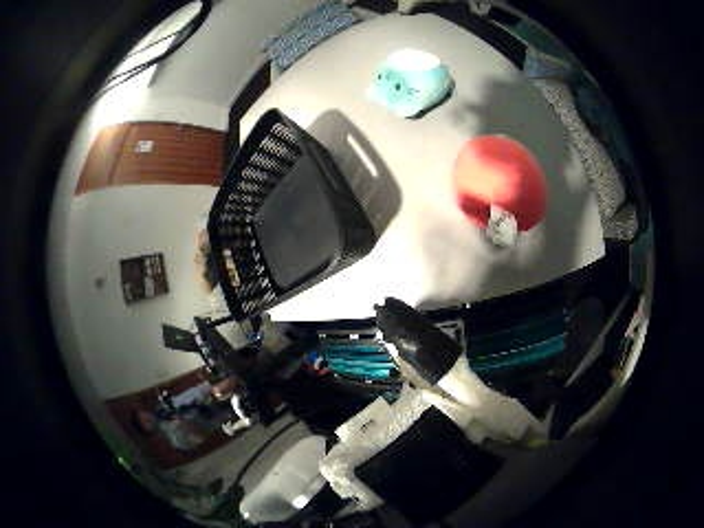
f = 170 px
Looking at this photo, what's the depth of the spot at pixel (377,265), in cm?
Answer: 28.4 cm
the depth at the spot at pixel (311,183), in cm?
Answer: 32.9 cm
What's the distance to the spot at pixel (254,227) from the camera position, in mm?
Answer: 455 mm
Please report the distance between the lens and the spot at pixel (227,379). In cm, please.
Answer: 56.5 cm
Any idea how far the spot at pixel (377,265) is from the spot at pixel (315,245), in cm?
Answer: 13.9 cm
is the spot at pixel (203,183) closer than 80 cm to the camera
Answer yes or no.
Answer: No
